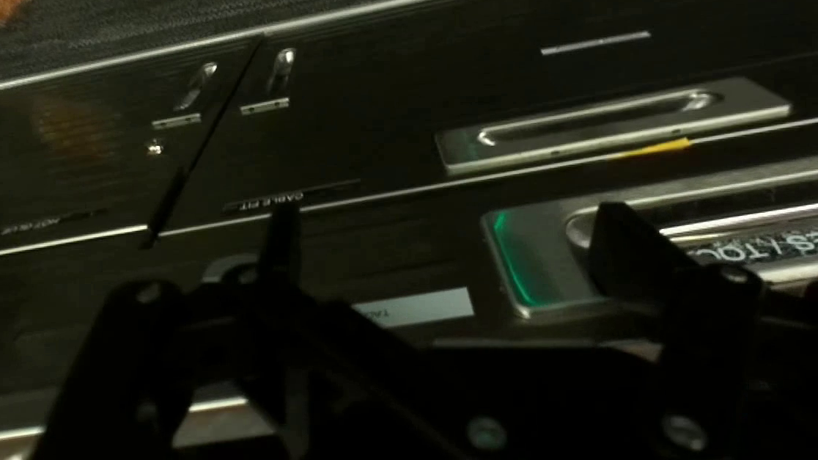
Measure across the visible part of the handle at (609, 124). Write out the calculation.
Actual span ≈ 18.9 cm
Edges: (441, 156), (777, 94)
Apparent span = √((777 − 441)² + (156 − 94)²) = 342 px
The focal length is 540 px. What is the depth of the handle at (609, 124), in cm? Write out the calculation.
Distance = focal length × actual span / apparent span = 540 × 18.9 / 342 = 29.8 cm
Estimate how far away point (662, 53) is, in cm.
38.8
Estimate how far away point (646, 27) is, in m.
0.435
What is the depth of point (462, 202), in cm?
28.3
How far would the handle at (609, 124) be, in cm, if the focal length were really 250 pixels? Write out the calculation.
Distance = focal length × actual span / apparent span = 250 × 18.9 / 342 = 13.8 cm
